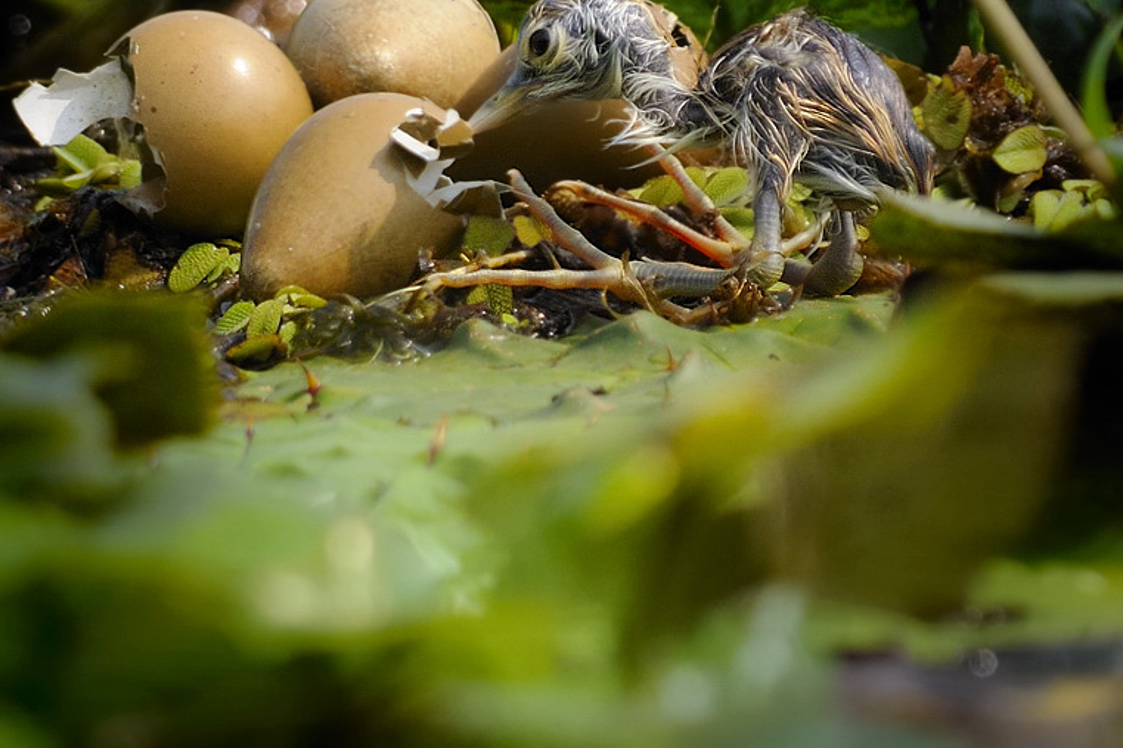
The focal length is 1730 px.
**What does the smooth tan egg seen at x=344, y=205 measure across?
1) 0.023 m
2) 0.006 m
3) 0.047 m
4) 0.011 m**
1

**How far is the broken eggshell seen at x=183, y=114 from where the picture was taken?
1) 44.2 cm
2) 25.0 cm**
2

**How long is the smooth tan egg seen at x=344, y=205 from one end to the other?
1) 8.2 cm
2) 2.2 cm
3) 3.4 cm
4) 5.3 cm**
3

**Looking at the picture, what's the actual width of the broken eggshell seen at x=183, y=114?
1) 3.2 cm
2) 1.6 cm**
1

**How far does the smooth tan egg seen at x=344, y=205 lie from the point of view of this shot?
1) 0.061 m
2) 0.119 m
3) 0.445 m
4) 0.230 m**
4

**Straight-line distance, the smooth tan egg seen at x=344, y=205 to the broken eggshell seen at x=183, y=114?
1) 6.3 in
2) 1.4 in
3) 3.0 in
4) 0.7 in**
2

